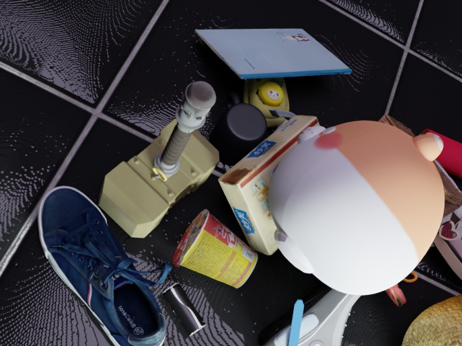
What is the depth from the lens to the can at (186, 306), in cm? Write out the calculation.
Opposite edges: (169, 286), (197, 332)
Physical size across the view ≈ 8.5 cm
Size in the image = sqrt((197 - 169)^2 + (332 - 286)^2) = 54 px
Focal length ≈ 620 px
Distance = focal length * physical size / size in the image = 620 * 8.5 / 54 = 97.6 cm
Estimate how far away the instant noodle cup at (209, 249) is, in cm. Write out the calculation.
Opposite edges: (184, 232), (251, 275)
Physical size across the view ≈ 12.8 cm
Size in the image = sqrt((251 - 184)^2 + (275 - 232)^2) = 80 px
Distance = focal length * physical size / size in the image = 620 * 12.8 / 80 = 99.2 cm
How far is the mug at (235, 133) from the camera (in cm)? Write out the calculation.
Opposite edges: (255, 107), (219, 160)
Physical size across the view ≈ 11.4 cm
Size in the image = sqrt((255 - 219)^2 + (160 - 107)^2) = 64 px
Distance = focal length * physical size / size in the image = 620 * 11.4 / 64 = 110.4 cm
